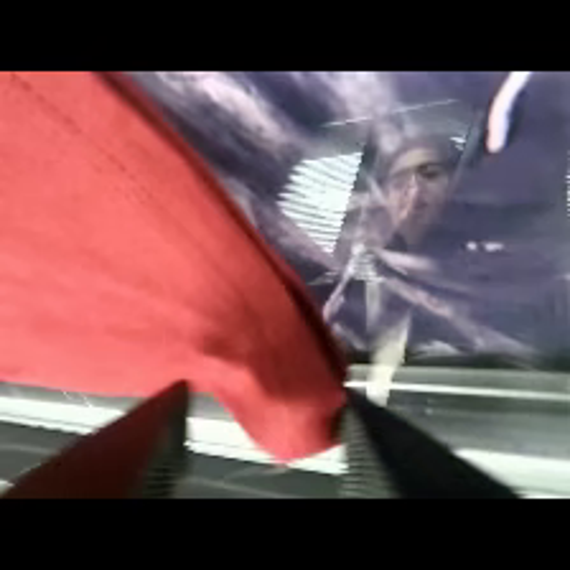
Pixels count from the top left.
From the lens, pixel (133, 189) is about 133 millimeters away.
The nearer to the camera, of pixel (390, 314) and pixel (80, 131), is pixel (80, 131).
With pixel (525, 202) set to zero depth, pixel (24, 187) sits at 35 millimeters.
Pixel (220, 276) appears at a camera distance of 148 millimeters.
The distance between the lens and pixel (428, 321) is 153 millimeters.
From pixel (220, 276) to pixel (390, 314) it is 46 millimeters.
Going straight from pixel (80, 131) to pixel (24, 187) covers 31 millimeters.
